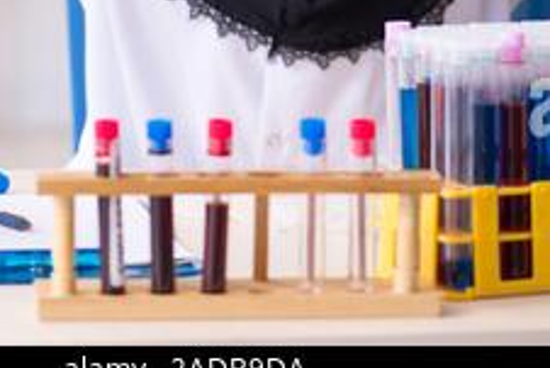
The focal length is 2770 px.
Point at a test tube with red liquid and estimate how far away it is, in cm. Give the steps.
Position in the image: (217, 208)
Edges: (212, 291), (220, 118)
Apparent span = √((220 − 212)² + (291 − 118)²) = 173 px
Actual span ≈ 10.7 cm
Distance from the camera = focal length × actual span / apparent span = 2770 × 10.7 / 173 = 171.3 cm
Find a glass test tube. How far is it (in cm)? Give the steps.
Position in the image: (514, 157)
Edges: (512, 30), (517, 279)
Apparent span = √((517 − 512)² + (279 − 30)²) = 249 px
Actual span ≈ 15.8 cm
Distance from the camera = focal length × actual span / apparent span = 2770 × 15.8 / 249 = 175.8 cm
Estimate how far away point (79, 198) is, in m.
1.698
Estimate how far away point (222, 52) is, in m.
2.220
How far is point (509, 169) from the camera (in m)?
1.765
